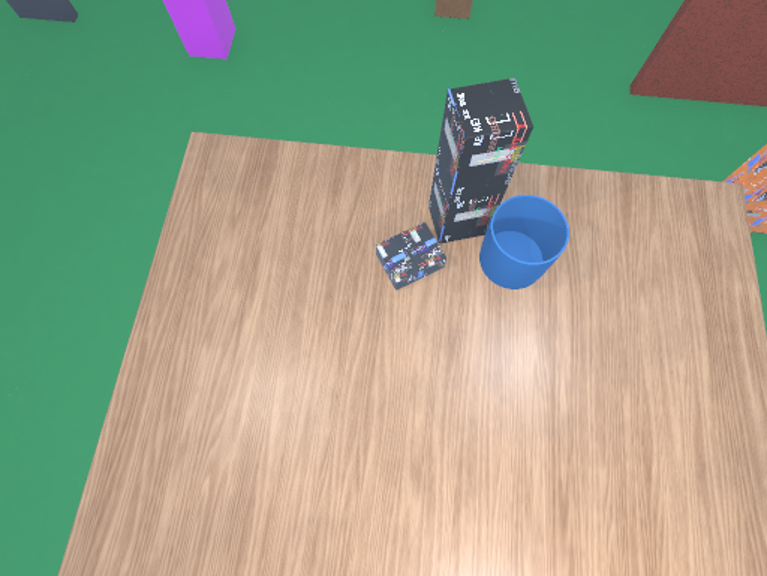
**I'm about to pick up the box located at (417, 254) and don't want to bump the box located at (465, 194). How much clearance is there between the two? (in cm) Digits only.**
1.1

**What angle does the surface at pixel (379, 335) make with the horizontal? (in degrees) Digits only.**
0

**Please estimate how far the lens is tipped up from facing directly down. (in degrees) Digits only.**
20

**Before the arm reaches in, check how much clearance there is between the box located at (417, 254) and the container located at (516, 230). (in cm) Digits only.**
5.0

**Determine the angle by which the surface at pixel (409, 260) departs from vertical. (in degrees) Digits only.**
90

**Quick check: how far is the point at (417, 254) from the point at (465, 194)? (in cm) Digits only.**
11.5

